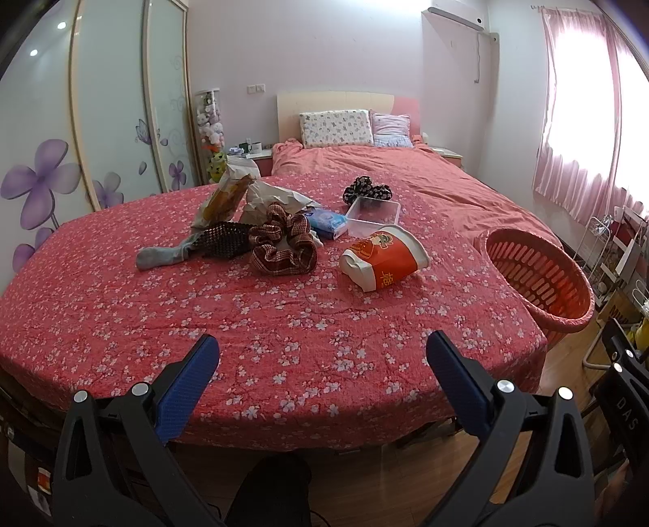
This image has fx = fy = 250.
What depth does the camera see the spot at pixel [232, 76] at?
[a] 91 centimeters
[b] 178 centimeters
b
Determine whether the spot at pixel [409, 281] is located at a distance greater than 40 centimeters from the camera.
[a] No
[b] Yes
a
distance camera the spot at pixel [226, 125]
[a] 451 centimeters
[b] 95 centimeters
[c] 207 centimeters
c
Which is further off, the spot at pixel [332, 233] or the spot at pixel [420, 122]?
[a] the spot at pixel [420, 122]
[b] the spot at pixel [332, 233]
a
Please verify whether the lens is less than 500 centimeters from the spot at pixel [425, 110].
[a] No
[b] Yes
b
